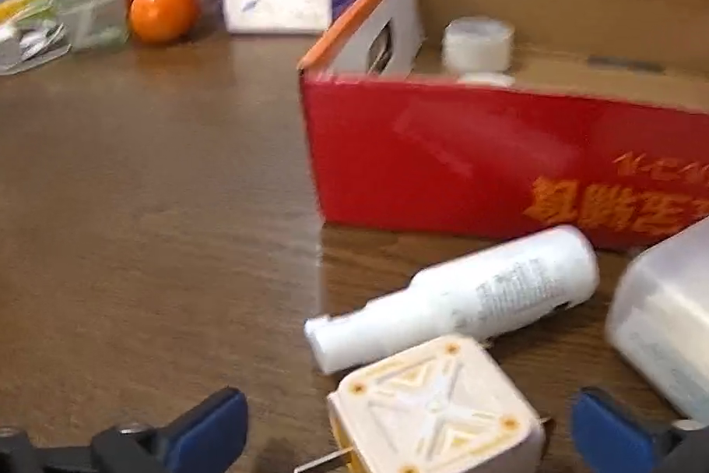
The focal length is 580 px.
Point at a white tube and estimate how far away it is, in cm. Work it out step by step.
Pixel: (500, 289)
Opposite edges: (312, 349), (595, 259)
Apparent span = sqrt((595 - 312)**2 + (349 - 259)**2) = 297 px
Real span ~ 9.8 cm
Depth = focal length * real span / apparent span = 580 * 9.8 / 297 = 19.1 cm
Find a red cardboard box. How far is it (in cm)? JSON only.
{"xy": [612, 134], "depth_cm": 19.5}
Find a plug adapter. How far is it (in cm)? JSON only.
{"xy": [439, 437], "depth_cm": 12.3}
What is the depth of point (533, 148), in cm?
20.6
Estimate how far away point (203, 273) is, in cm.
22.7
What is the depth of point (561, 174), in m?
0.21
